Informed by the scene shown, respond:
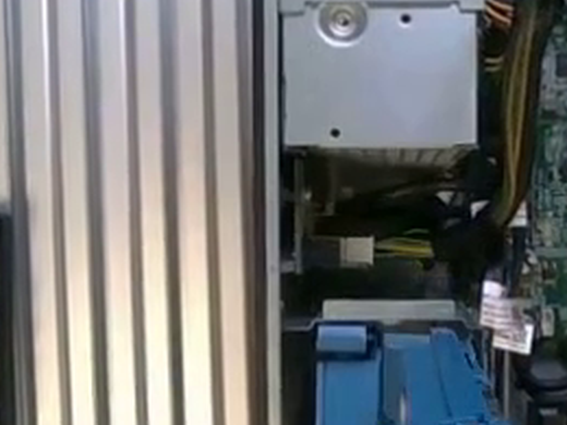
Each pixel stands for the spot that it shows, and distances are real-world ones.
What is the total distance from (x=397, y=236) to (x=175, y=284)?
0.15 meters

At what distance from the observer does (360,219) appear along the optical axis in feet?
1.18

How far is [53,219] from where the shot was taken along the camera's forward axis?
469 millimetres

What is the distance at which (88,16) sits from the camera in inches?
18.44

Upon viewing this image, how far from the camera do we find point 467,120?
0.28 metres

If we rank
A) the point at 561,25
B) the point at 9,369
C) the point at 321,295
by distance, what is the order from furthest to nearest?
the point at 9,369 > the point at 561,25 > the point at 321,295

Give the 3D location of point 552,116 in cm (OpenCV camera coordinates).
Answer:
(13.3, -4.8, 41.4)

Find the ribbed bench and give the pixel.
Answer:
(136,160)

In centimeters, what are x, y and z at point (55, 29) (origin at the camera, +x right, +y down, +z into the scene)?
(-11.7, -9.5, 47.0)

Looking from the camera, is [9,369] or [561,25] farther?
[9,369]

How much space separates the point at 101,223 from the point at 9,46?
10.4 cm

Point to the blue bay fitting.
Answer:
(369,373)

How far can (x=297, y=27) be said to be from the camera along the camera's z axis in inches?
11.11

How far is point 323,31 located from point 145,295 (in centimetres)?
22.7

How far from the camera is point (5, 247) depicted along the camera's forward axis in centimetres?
45.7

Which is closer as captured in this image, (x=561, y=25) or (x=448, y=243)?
(x=448, y=243)

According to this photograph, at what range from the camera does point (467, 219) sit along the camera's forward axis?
1.183ft

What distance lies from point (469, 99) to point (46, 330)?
0.936ft

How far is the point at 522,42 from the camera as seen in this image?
1.103ft
